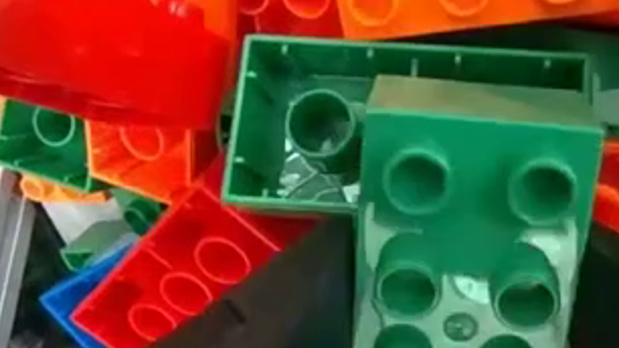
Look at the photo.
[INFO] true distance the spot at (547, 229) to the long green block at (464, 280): 0.5 in
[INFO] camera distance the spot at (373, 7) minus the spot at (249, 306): 1.7 in
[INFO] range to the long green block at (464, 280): 3.6 in
